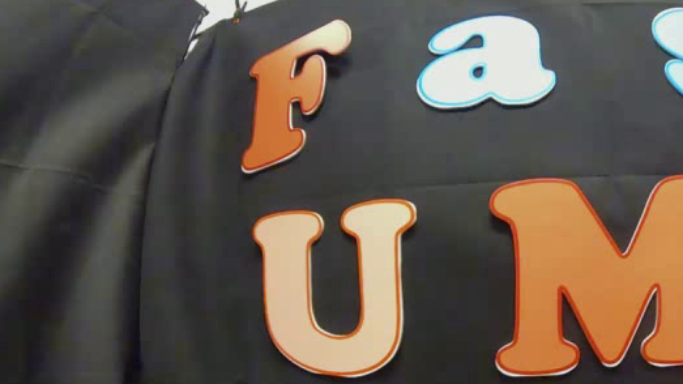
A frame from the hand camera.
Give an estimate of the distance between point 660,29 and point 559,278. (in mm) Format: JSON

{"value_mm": 516}

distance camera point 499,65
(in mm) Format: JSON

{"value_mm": 620}

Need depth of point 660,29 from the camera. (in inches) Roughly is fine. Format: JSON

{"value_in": 20}

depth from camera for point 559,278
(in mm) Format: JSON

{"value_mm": 493}

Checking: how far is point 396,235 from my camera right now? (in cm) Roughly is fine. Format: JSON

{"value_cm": 62}

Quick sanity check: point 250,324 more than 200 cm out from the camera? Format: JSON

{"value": false}

